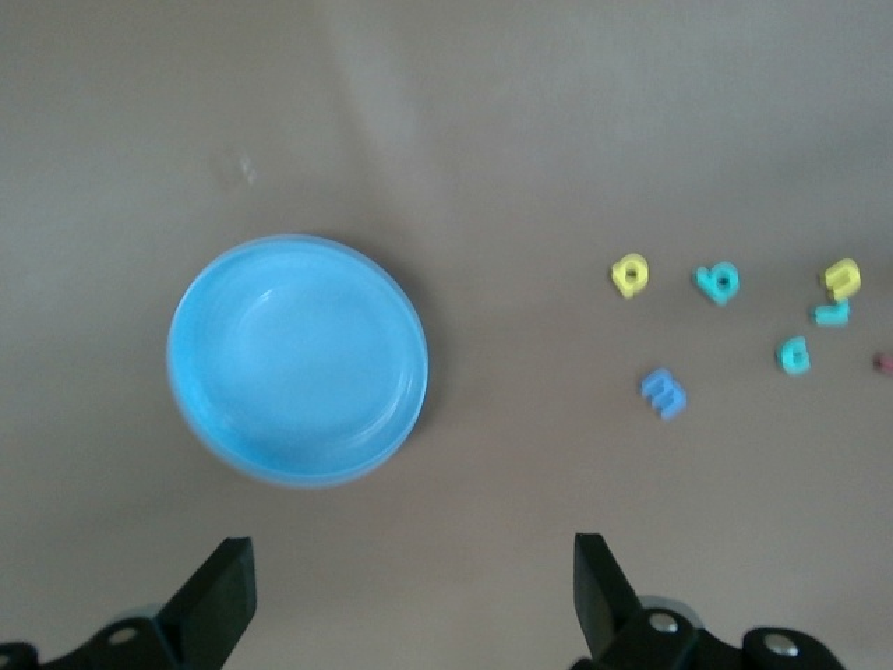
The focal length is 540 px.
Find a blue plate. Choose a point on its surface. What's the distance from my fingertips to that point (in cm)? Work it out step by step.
Where the fingertips would meet: pixel (416, 545), depth ≈ 16.4 cm
Blue plate: pixel (299, 352), depth ≈ 42.8 cm
Forward = object depth − fingertip depth = 42.8 − 16.4 = 26.4 cm
Right of the fingertips ≈ -11.0 cm
Down from the fingertips ≈ -5.3 cm
Distance = √(forward² + right² + down²) = √(26.4² + (-11.0)² + (-5.3)²) = 29.1 cm
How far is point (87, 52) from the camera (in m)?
0.371
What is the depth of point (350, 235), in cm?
40.9
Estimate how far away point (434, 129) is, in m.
0.389
